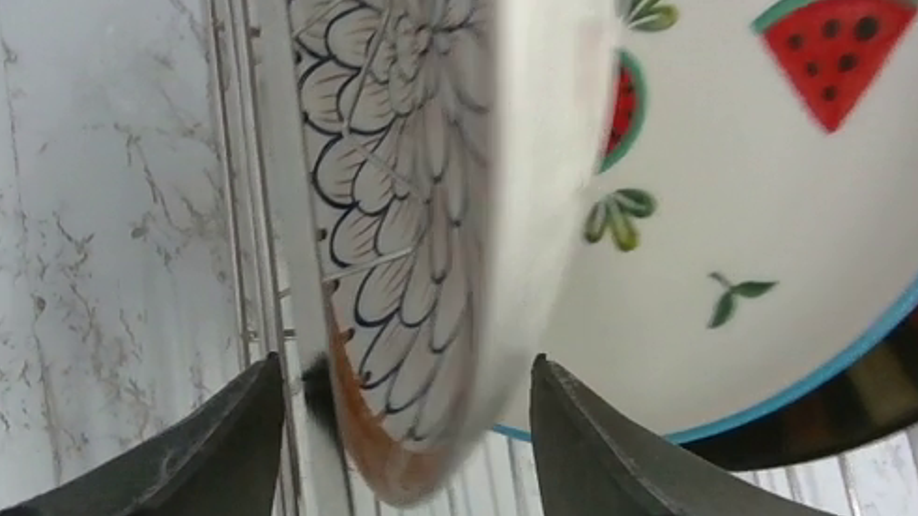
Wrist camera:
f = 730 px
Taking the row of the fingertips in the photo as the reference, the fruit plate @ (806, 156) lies above it.
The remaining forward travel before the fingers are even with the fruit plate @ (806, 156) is 5.7 centimeters.
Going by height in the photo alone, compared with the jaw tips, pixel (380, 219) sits higher.
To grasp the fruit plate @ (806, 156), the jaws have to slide right.
